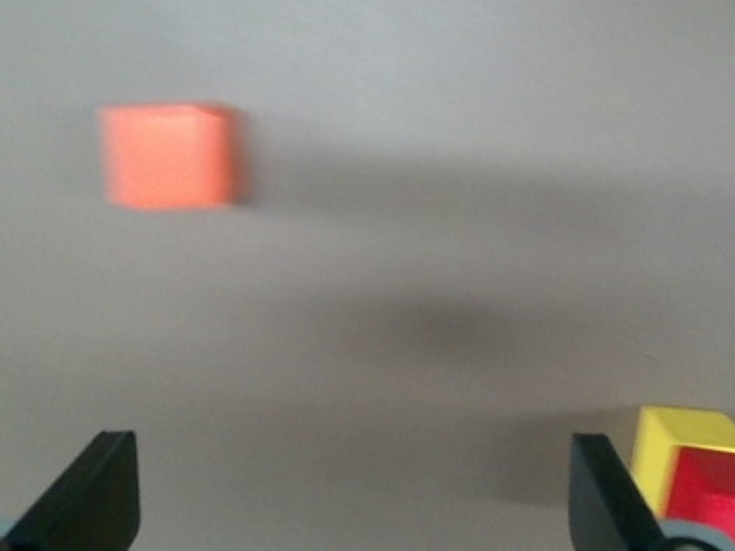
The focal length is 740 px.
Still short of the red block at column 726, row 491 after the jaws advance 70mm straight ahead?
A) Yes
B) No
A
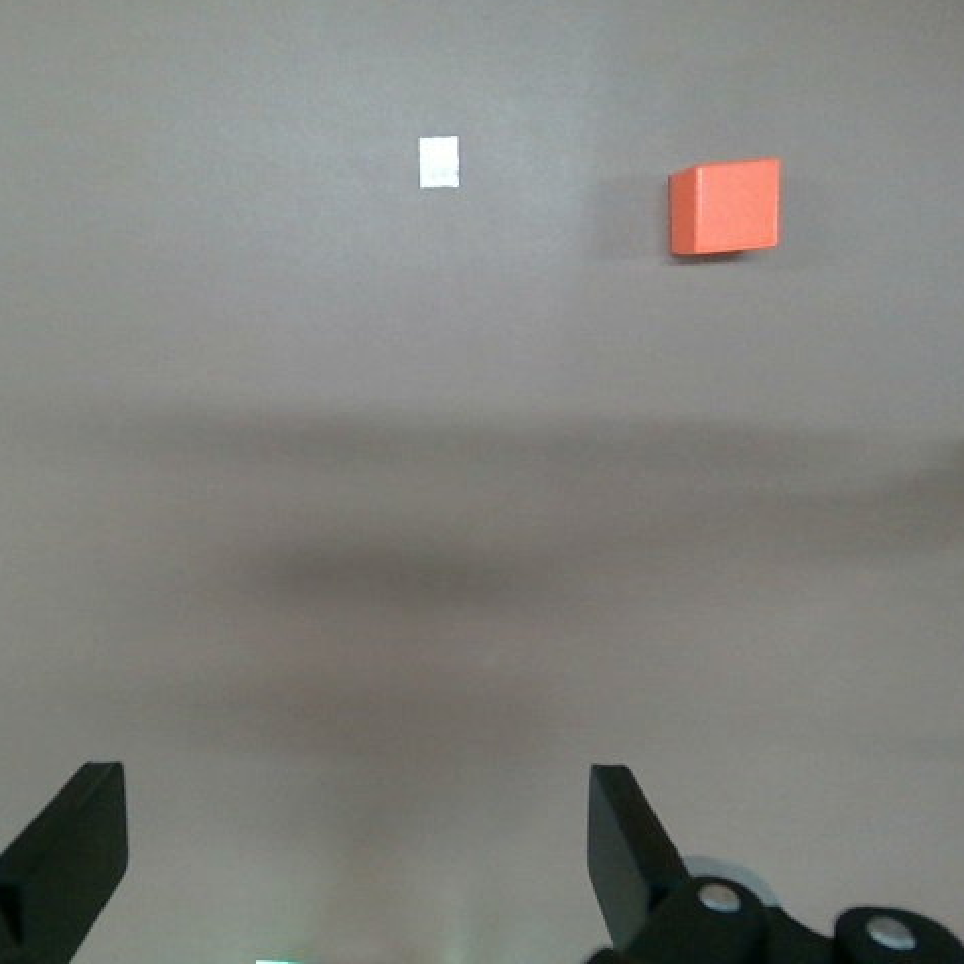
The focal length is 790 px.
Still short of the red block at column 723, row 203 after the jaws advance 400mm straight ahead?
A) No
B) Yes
A
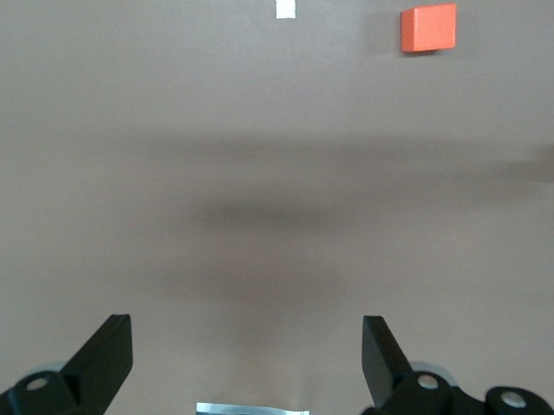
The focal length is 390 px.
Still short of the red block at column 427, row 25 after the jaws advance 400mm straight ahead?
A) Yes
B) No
B
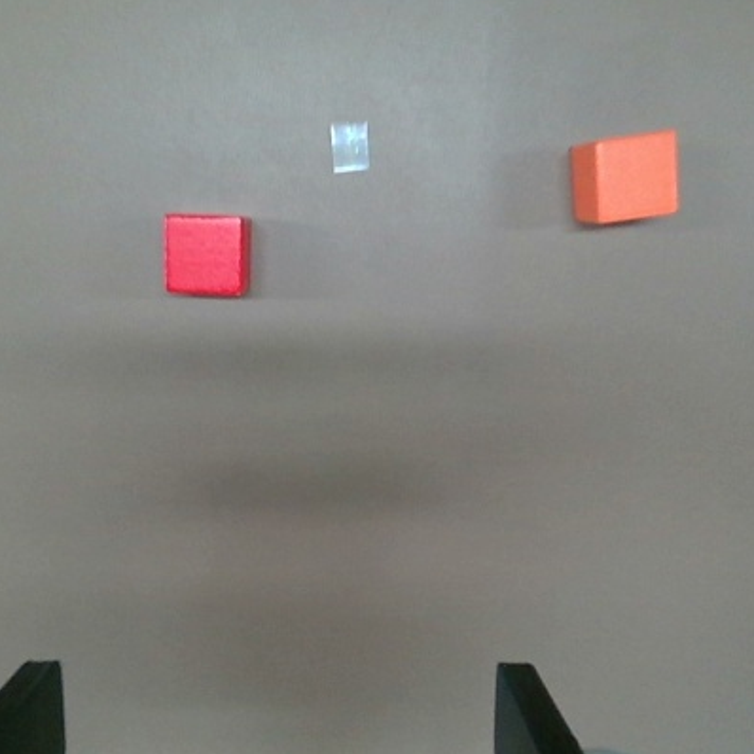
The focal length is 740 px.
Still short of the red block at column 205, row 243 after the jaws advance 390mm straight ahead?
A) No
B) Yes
A
